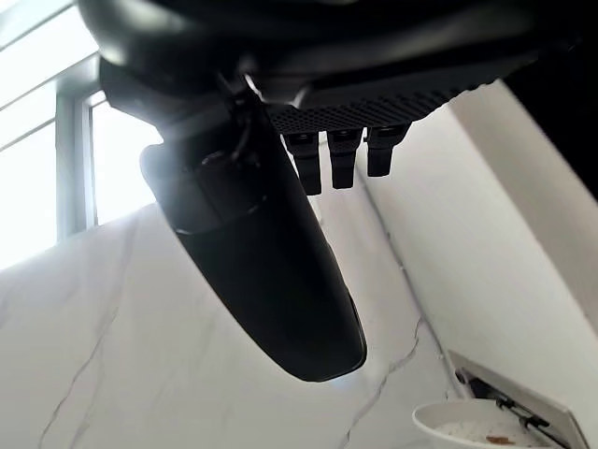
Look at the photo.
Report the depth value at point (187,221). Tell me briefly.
58 mm.
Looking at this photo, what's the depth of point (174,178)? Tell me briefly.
Somewhere near 54 mm.
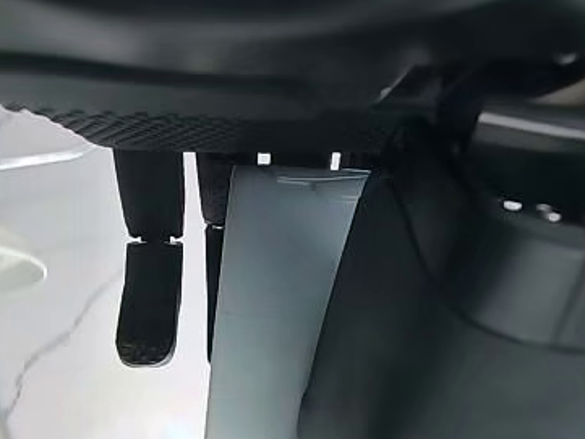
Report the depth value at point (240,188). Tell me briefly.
99 mm.
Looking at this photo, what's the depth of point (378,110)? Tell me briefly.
Somewhere near 67 mm.
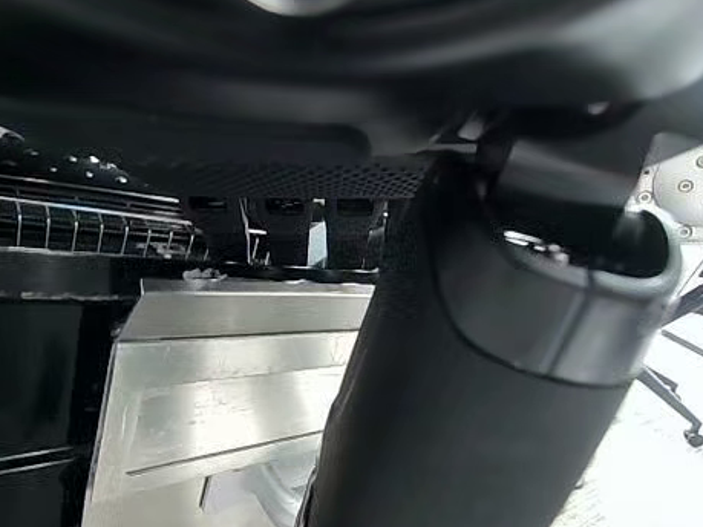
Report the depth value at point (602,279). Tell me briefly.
57 mm.
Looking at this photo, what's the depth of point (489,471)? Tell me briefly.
Somewhere near 68 mm.
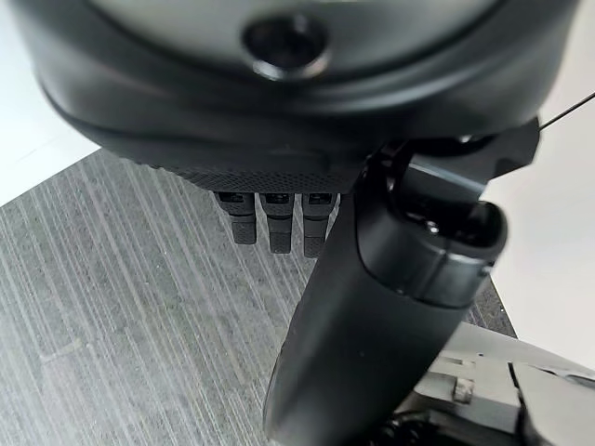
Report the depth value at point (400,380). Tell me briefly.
68 mm.
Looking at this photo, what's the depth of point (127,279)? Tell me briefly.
Somewhere near 581 mm.
